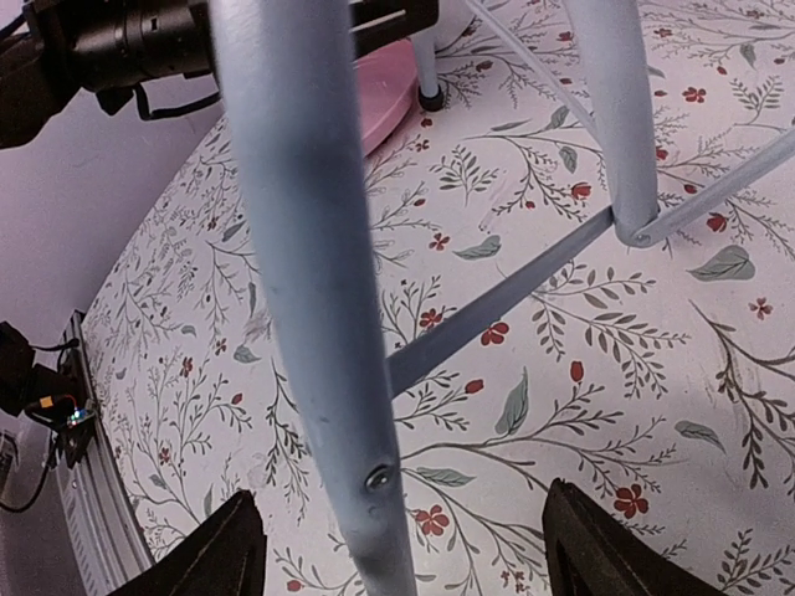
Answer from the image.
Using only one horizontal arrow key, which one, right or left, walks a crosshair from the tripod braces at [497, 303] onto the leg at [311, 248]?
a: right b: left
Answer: b
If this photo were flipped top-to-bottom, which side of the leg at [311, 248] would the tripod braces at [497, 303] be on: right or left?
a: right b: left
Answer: a
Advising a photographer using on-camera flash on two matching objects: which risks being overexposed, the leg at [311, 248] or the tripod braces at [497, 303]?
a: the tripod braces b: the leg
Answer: b
